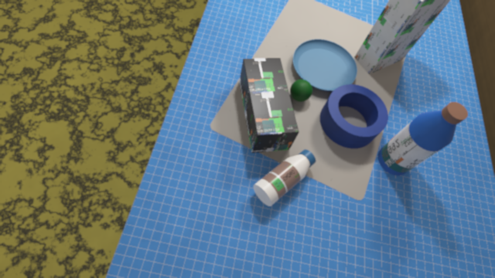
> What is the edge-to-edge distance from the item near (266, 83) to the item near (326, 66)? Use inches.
1.8
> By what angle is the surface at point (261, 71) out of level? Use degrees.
0
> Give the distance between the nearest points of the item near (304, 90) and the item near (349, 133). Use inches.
1.2
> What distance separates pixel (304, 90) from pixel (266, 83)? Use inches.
3.3
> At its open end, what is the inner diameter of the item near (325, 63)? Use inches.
5.3
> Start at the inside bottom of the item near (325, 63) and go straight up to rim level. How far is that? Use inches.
0.5
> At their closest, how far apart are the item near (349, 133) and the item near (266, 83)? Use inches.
2.9
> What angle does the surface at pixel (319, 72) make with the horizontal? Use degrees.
0
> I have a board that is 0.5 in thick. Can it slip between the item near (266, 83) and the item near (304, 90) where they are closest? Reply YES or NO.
YES.
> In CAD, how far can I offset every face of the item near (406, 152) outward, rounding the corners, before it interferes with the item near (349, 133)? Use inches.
0.9
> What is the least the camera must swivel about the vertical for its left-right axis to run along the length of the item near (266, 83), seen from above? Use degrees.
81
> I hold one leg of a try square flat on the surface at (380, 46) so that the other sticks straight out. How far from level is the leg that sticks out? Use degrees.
0
